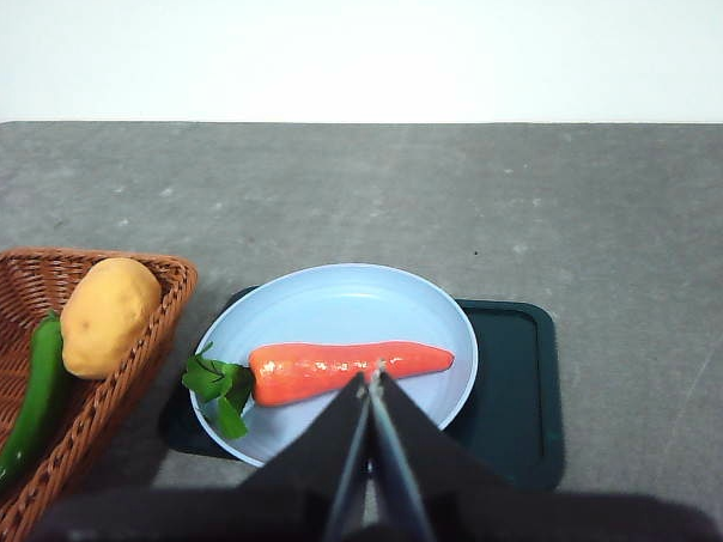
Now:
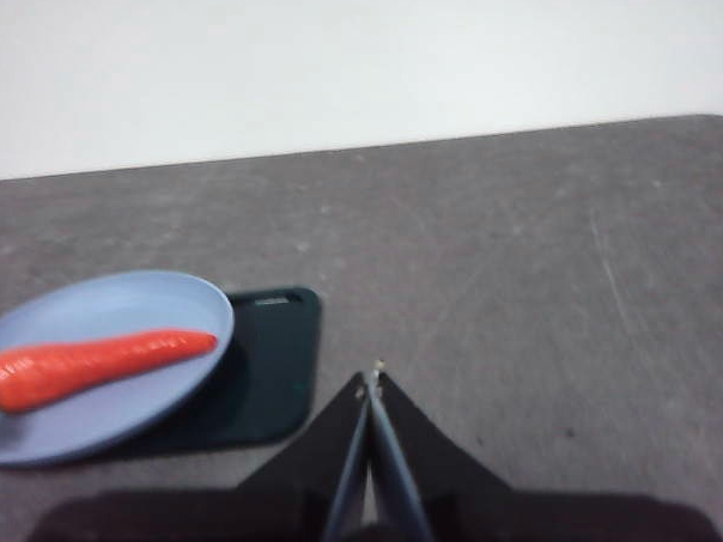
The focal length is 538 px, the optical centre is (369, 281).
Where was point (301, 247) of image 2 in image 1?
[517, 248]
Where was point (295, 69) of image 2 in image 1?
[512, 33]
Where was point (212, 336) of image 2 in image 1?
[450, 355]
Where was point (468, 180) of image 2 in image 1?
[707, 184]
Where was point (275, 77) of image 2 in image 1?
[489, 39]
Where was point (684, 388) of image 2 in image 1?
out of view
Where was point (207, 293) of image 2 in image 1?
[438, 301]
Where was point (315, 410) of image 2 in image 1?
[568, 463]
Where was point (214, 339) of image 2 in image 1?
[453, 358]
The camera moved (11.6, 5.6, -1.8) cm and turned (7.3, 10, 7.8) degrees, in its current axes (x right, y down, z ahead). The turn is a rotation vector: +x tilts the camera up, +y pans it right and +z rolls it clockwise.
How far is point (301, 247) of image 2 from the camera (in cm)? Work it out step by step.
Same point in image 1: (517, 248)
Lens distortion: small
With the camera's turn undone = (517, 248) rotated by (-7.3, -10, -7.8) degrees = (419, 304)
Shift in x = 419 - 301 = 118 px
Pixels from centre = 419 - 369 = 50 px
Depth = (focal length * move right - pixels from centre * move ahead) / shift = (538 * 11.6 - 50 * (-1.8)) / 118 = (6240.8 - (-90)) / 118 = 6330.8 / 118 = 53.7 cm
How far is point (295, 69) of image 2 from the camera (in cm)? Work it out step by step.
Same point in image 1: (512, 33)
Lens distortion: small
With the camera's turn undone = (512, 33) rotated by (-7.3, -10, -7.8) degrees = (383, 107)
Shift in x = 383 - 295 = 88 px
Pixels from centre = 383 - 369 = 14 px
Depth = (focal length * move right - pixels from centre * move ahead) / shift = (538 * 11.6 - 14 * (-1.8)) / 88 = (6240.8 - (-25.2)) / 88 = 6266 / 88 = 71.2 cm
